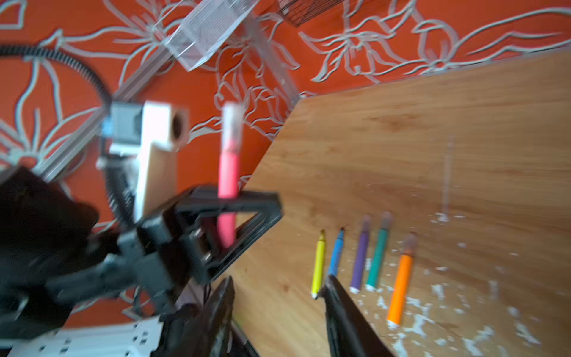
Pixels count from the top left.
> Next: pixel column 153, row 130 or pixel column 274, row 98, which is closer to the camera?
Pixel column 153, row 130
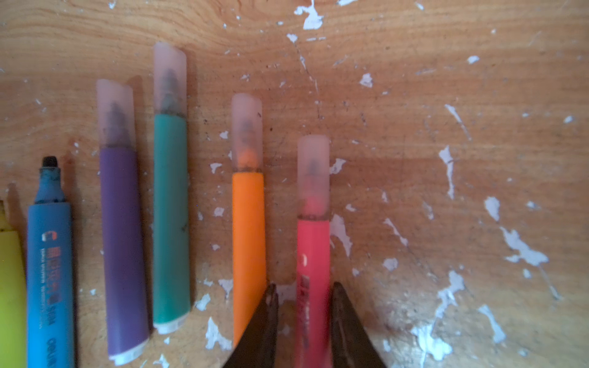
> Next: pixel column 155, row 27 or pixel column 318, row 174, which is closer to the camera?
Pixel column 318, row 174
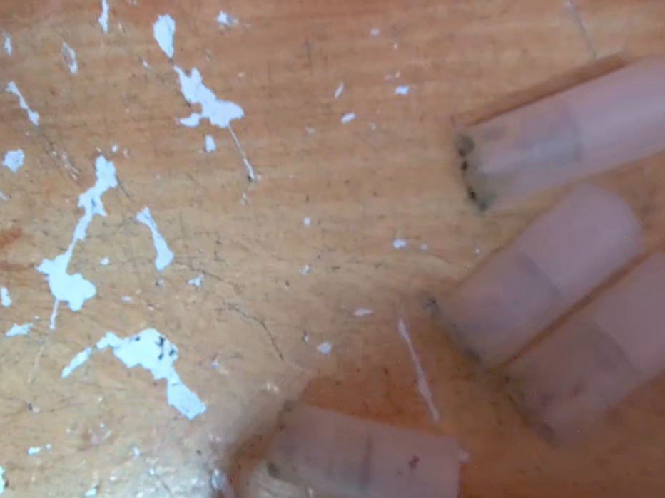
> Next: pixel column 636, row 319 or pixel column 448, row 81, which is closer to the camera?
Pixel column 636, row 319
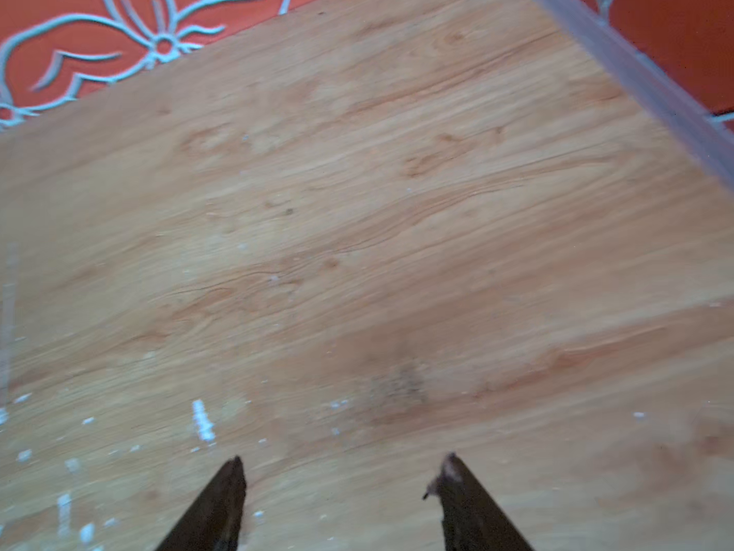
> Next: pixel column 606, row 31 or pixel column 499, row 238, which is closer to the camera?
Pixel column 499, row 238
